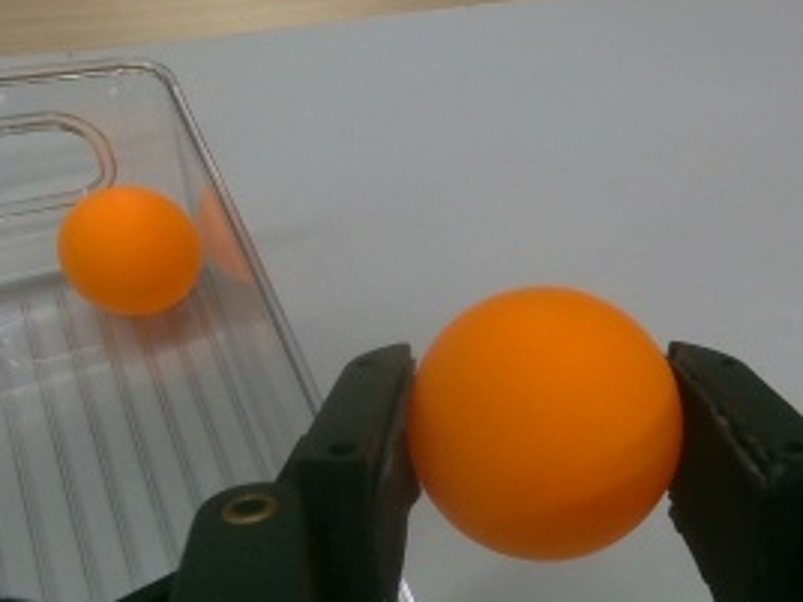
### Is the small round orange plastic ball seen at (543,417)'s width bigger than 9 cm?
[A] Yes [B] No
[B] No

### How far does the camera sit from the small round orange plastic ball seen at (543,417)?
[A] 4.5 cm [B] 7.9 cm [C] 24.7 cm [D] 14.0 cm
[B] 7.9 cm

